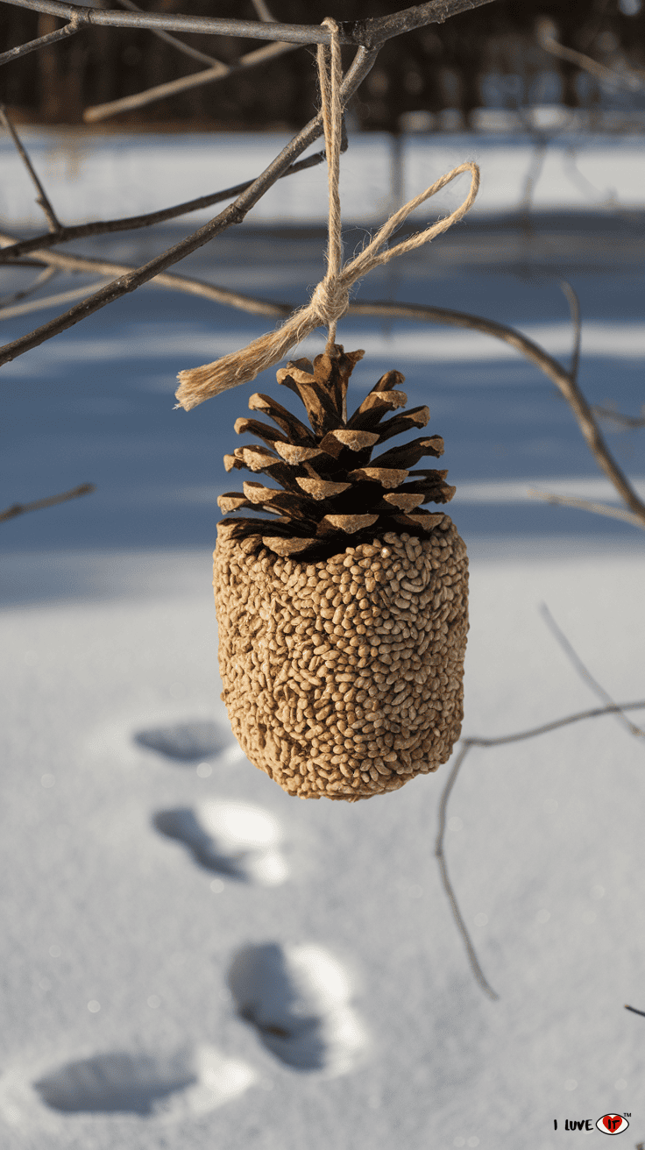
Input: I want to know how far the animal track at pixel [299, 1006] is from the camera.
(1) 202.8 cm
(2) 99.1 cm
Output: (2)
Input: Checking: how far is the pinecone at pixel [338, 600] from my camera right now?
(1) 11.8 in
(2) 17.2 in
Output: (2)
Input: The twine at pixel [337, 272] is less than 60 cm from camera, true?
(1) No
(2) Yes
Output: (2)
